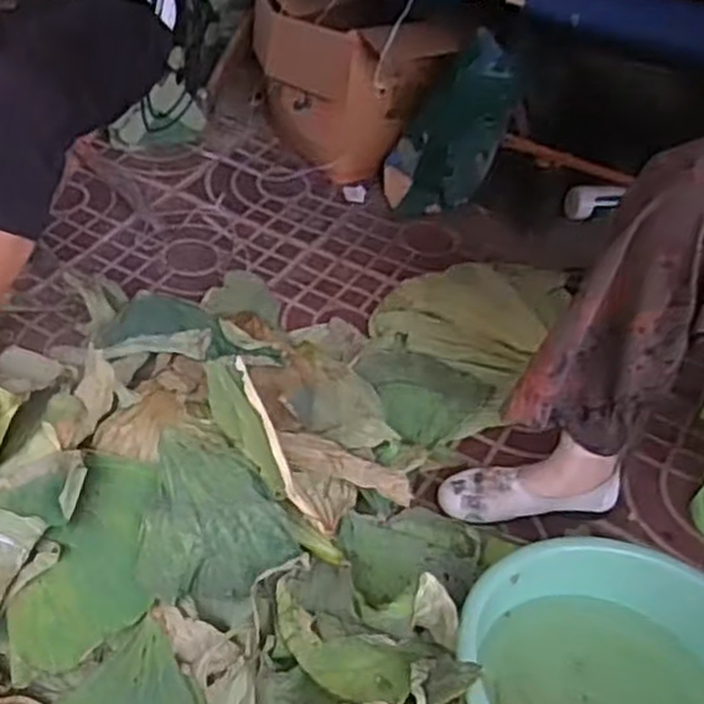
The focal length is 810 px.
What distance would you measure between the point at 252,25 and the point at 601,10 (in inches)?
27.26

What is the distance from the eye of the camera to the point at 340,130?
64.69 inches

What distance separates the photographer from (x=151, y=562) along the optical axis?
84.9 cm

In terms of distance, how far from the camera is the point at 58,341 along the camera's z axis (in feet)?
4.035

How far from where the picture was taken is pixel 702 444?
1285mm

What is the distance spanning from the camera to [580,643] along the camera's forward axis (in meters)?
0.937

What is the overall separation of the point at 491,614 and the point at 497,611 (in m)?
0.022

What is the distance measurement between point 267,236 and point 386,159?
29.9cm

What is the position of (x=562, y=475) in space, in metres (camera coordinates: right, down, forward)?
(0.251, 0.161, 1.063)

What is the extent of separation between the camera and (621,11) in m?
1.355

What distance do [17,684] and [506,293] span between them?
1009mm

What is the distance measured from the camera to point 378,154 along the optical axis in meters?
1.682

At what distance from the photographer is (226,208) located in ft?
5.171

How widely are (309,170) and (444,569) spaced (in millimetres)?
976

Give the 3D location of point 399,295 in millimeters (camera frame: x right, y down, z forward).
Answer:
(68, -82, 1442)

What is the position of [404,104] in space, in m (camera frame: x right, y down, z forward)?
(0.077, -0.436, 1.659)

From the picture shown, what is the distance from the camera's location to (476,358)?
133.0cm

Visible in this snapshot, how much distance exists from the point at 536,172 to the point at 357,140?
0.341 metres
